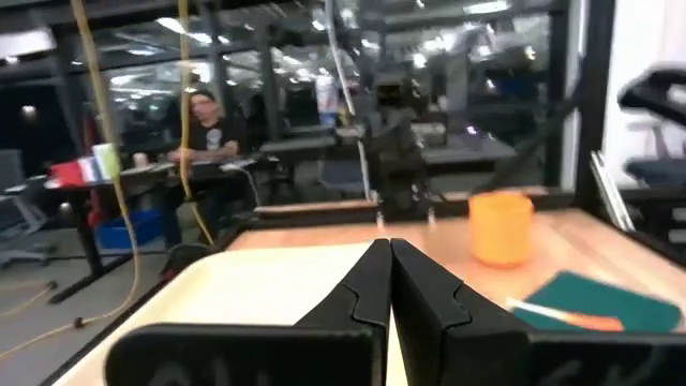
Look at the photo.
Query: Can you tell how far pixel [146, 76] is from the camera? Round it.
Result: The camera is 318 cm from pixel [146, 76].
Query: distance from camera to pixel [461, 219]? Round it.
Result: Somewhere near 71 cm.
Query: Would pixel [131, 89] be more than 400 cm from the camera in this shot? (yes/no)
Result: no
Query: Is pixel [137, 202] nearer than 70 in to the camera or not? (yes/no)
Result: no
